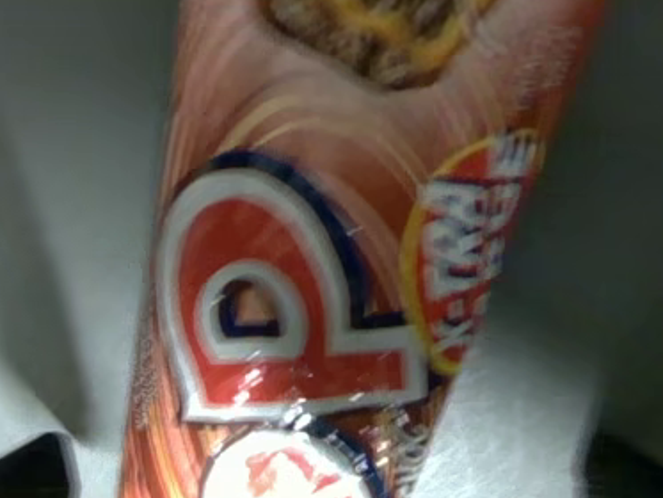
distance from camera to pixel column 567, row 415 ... 8.9 cm.
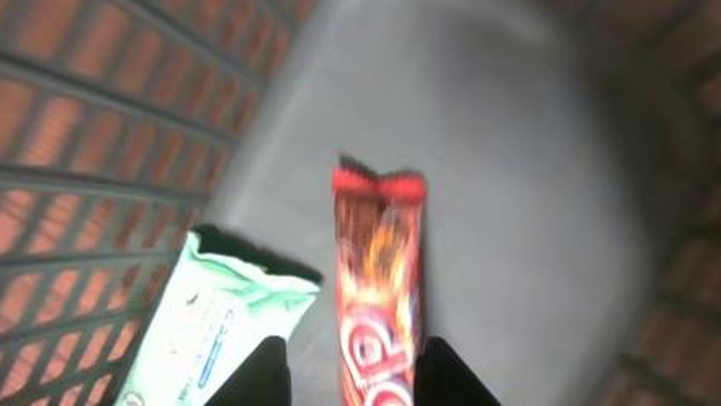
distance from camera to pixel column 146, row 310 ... 30.5 cm.
